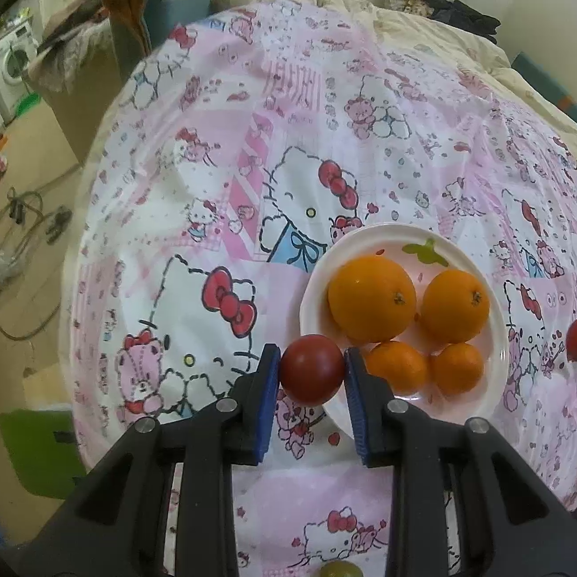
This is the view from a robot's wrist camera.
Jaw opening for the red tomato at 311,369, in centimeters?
3.0
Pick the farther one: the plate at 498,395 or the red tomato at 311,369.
plate
